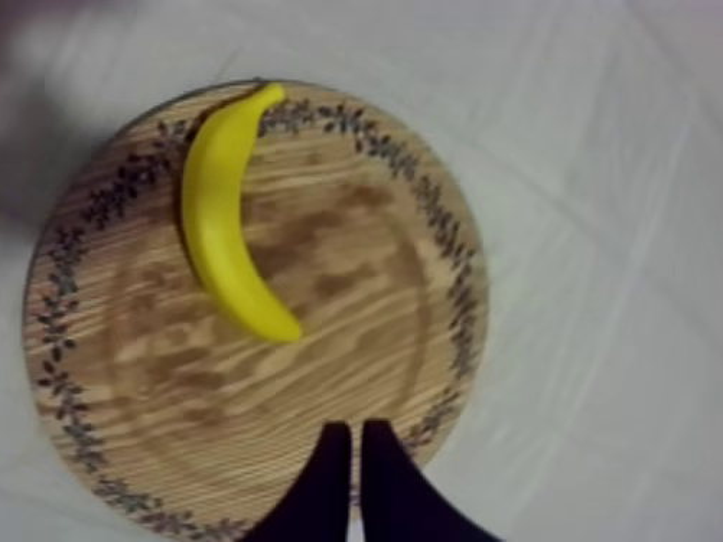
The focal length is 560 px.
Give me the depth of point <540, 385>.
18.6 inches

hey which is further back, point <440, 189> or point <638, 248>
Point <638, 248>

Which object, point <55, 271> or point <419, 428>, has more distance to the camera?
Point <419, 428>

what is distance between point <55, 271> and point <511, 376>
14.1 inches

